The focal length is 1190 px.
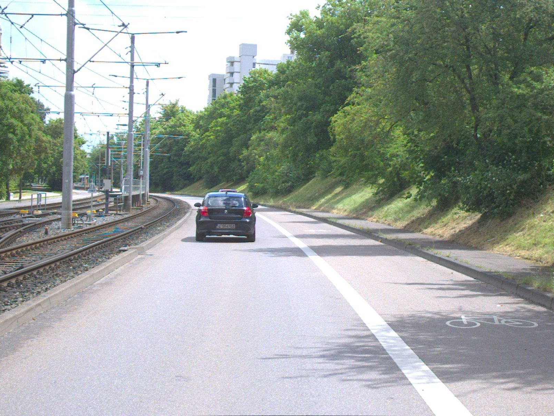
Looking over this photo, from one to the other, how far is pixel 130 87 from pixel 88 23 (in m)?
30.9

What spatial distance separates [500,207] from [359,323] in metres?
17.2

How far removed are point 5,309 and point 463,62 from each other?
1742 cm

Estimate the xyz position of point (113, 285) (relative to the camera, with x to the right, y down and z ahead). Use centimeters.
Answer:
(-255, 120, 1852)

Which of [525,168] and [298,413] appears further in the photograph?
[525,168]

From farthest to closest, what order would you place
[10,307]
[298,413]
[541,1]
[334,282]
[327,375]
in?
[541,1]
[334,282]
[10,307]
[327,375]
[298,413]

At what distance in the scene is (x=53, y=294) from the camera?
632 inches

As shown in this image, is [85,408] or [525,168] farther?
[525,168]

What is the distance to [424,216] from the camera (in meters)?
42.6

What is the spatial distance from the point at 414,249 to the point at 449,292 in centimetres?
1148

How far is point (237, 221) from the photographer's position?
108 ft

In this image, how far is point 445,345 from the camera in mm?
11816

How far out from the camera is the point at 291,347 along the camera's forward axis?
1170cm

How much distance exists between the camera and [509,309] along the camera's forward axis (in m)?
15.4

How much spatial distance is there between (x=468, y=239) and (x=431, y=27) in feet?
18.4

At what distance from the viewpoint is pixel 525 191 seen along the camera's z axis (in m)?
28.7

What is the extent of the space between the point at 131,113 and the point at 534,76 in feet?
152

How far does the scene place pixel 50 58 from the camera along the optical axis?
41.5 meters

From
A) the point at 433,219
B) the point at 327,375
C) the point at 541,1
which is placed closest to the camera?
the point at 327,375

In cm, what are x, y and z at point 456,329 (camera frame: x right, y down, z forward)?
(201, 134, 1324)

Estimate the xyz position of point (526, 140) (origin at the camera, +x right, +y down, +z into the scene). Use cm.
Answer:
(618, -166, 2939)

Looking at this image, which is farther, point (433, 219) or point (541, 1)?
point (433, 219)

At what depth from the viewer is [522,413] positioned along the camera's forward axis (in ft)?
27.1
